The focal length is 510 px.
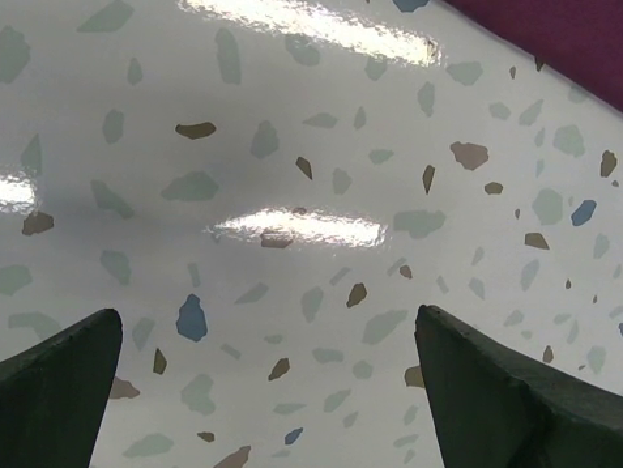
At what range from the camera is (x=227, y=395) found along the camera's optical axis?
227 mm

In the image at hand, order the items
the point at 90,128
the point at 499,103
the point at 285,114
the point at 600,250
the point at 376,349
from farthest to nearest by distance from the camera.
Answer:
the point at 600,250 → the point at 376,349 → the point at 499,103 → the point at 285,114 → the point at 90,128

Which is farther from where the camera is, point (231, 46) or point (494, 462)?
point (231, 46)

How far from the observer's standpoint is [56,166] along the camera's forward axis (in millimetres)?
172

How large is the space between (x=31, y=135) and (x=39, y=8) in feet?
0.132

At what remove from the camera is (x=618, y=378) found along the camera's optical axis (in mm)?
317

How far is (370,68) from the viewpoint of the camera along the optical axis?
197 mm

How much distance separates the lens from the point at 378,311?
23.9cm

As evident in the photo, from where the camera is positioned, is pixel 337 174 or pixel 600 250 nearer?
pixel 337 174

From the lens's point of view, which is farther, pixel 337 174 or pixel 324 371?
pixel 324 371

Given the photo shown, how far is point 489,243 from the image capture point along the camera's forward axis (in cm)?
24.7

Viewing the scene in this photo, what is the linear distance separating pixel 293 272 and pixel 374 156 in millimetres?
59

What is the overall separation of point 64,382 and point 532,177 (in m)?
0.215

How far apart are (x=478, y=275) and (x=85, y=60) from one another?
19.5 centimetres

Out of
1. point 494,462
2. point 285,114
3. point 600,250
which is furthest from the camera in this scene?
point 600,250

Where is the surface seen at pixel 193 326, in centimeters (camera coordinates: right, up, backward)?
(-4.9, -3.8, -21.0)

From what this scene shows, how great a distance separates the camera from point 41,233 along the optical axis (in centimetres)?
17.8

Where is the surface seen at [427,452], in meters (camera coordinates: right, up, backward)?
(0.064, -0.121, -0.284)

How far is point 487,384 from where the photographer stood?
0.097 m

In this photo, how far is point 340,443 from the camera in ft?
0.853

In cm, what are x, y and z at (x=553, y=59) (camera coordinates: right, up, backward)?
(10.4, 7.5, -21.9)

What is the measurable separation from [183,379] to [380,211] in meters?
0.111
